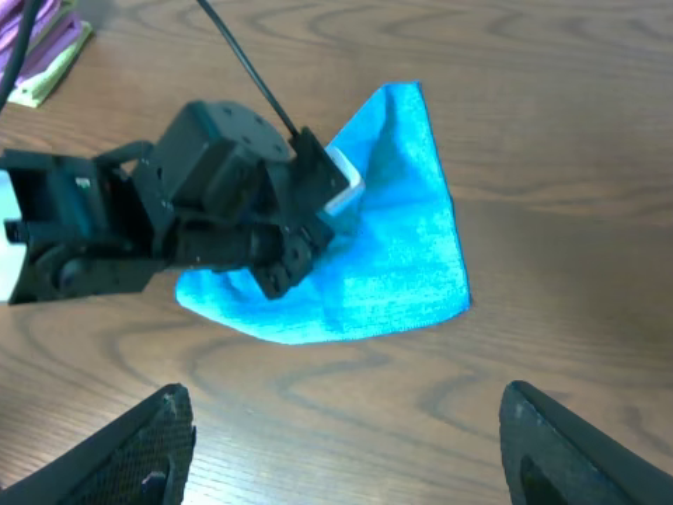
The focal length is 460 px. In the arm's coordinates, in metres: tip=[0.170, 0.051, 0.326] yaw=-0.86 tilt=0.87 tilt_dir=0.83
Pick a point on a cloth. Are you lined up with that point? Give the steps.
Cloth: at (386, 286)
Spot straight below the gripper: (392, 449)
Offset right in the image ≈ 0.001 m
Offset up in the image ≈ 0.150 m
Image right, in the arm's axes = (cos(yaw), sin(yaw)) = (cos(-0.86), sin(-0.86)) = (0.652, -0.758)
Image up, in the arm's axes = (-sin(yaw), cos(yaw)) = (0.758, 0.652)
Move = offset right × image right + offset up × image up = 0.001 × (0.652, -0.758) + 0.150 × (0.758, 0.652) = (0.114, 0.097) m
New position = tip + move = (0.170, 0.051) + (0.114, 0.097) = (0.284, 0.148) m
Distance to move = √(0.114² + 0.097²) = 0.150 m
Lined up (within 0.02 m)? 0.150 ≥ 0.02, so no
